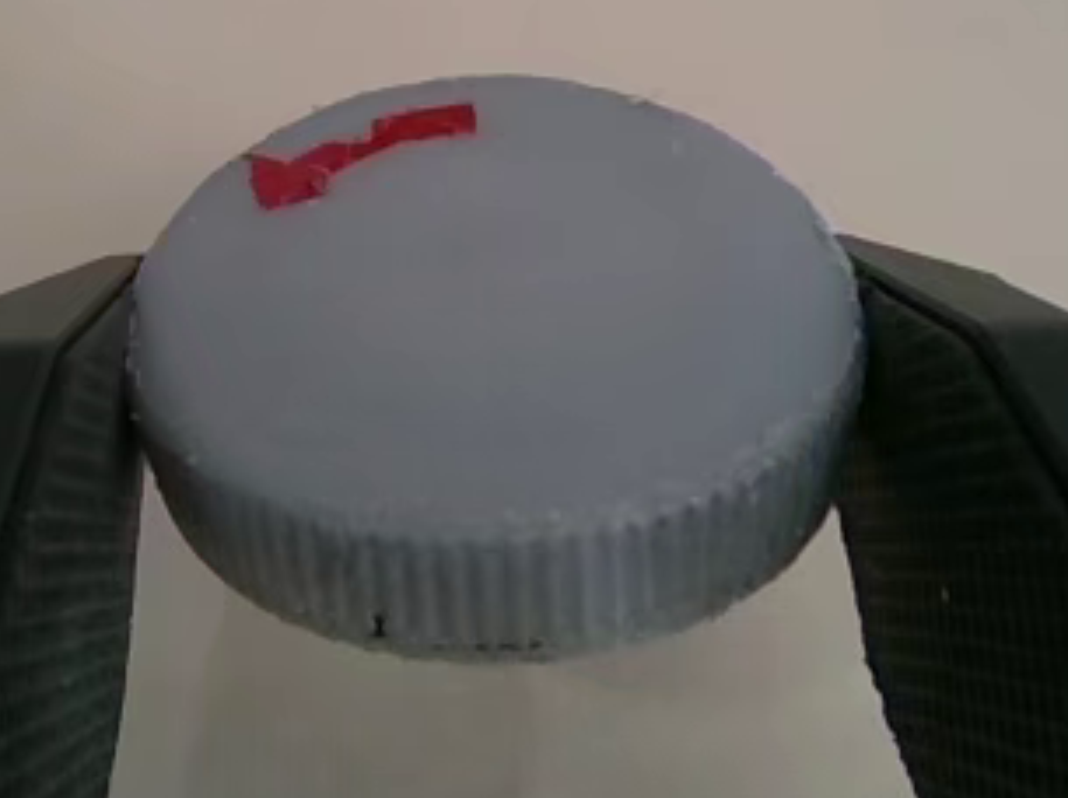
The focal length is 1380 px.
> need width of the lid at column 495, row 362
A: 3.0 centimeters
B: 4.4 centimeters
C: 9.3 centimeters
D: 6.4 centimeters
B
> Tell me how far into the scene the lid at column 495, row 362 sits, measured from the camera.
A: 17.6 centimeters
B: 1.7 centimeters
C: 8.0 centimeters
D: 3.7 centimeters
C
